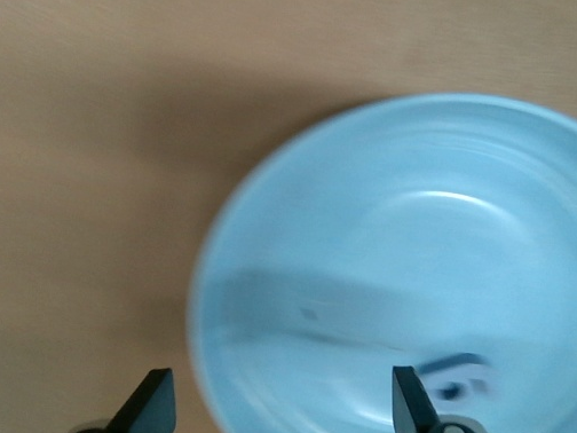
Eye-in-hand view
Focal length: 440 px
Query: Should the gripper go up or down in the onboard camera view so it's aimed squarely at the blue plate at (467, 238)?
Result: up
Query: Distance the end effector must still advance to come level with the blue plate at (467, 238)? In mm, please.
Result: 28 millimeters
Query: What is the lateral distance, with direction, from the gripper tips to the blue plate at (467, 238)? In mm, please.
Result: right 77 millimeters
